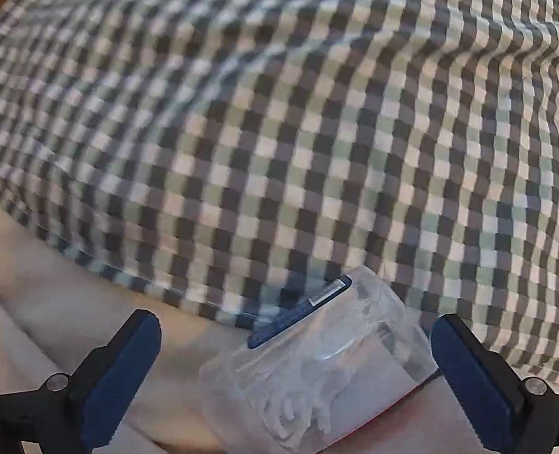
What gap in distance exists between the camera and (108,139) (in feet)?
0.644

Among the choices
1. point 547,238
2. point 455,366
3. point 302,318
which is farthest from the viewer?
point 547,238

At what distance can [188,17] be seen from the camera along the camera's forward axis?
0.665ft

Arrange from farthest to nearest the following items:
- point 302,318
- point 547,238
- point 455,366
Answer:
point 547,238
point 302,318
point 455,366

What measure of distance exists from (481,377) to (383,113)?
0.169 m

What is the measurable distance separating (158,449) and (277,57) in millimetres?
270

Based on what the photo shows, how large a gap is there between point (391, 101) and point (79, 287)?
0.798ft

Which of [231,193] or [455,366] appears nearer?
[455,366]

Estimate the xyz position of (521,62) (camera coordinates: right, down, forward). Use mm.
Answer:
(202, -138, 194)

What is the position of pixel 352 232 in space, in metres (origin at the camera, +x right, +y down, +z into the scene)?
(0.043, 0.003, 0.189)

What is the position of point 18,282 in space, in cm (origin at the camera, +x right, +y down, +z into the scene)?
(-20.4, 4.4, 19.3)

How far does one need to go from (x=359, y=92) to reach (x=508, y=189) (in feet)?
0.412

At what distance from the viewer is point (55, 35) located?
208mm

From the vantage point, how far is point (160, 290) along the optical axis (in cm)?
18.9

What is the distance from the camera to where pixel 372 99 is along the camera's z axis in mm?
193

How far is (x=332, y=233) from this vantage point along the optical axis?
0.189 metres

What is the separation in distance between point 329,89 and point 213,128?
7.7 centimetres

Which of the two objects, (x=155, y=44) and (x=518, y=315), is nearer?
(x=518, y=315)

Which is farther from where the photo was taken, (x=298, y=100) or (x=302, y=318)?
(x=298, y=100)

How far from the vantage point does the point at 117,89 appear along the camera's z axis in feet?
0.666

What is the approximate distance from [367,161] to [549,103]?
0.611ft

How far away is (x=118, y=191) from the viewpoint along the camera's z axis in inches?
7.51

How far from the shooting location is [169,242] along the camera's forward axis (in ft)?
0.624
